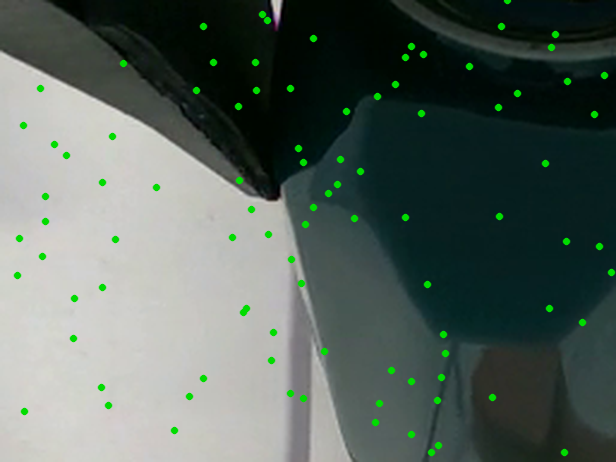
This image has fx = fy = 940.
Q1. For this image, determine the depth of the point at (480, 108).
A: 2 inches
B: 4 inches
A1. B: 4 inches

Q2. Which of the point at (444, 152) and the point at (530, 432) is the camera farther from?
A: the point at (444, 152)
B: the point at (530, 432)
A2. B: the point at (530, 432)

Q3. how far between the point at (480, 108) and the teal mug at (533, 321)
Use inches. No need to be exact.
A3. 1 inch

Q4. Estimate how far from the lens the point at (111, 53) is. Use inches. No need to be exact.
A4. 4 inches

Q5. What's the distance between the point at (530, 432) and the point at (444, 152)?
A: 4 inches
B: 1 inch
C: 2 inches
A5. C: 2 inches

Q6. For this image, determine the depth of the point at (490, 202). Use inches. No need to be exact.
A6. 4 inches

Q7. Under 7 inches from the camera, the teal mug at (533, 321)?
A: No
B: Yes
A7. B: Yes

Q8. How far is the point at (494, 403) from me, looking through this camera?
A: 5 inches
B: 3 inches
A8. A: 5 inches

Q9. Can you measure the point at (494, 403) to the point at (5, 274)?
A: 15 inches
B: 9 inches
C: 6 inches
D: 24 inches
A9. A: 15 inches

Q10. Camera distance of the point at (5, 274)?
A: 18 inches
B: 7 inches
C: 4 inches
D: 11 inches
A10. A: 18 inches

